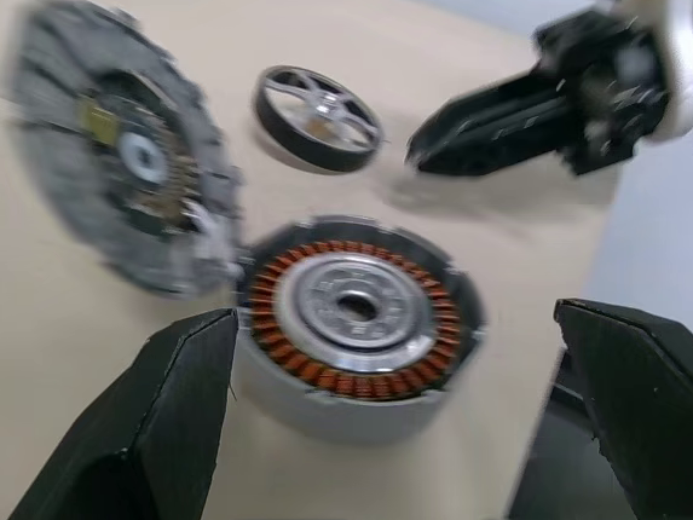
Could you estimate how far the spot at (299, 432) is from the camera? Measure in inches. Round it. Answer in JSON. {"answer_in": 6}
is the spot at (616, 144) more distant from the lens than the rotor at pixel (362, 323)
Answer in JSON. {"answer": true}
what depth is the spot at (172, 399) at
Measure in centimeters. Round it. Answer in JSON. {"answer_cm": 7}
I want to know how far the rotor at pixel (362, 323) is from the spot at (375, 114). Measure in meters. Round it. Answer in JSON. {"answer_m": 0.20}
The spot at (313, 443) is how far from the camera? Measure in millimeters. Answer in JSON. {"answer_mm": 143}
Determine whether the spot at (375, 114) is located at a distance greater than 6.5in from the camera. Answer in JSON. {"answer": true}
